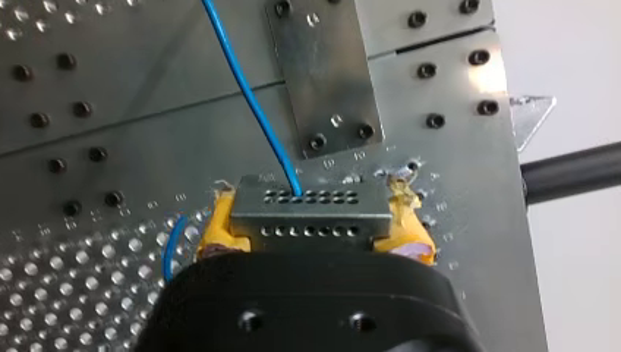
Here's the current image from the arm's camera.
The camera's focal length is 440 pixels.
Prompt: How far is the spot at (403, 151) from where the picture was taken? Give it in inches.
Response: 11.4 in or so.

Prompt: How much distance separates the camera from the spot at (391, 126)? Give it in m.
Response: Close to 0.288 m.

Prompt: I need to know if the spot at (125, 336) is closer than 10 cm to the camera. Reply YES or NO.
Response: NO

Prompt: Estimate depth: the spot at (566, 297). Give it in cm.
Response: 34.5 cm or so.

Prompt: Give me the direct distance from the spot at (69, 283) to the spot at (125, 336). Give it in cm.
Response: I'd say 5.6 cm.

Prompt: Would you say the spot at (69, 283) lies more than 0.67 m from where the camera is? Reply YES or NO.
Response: NO

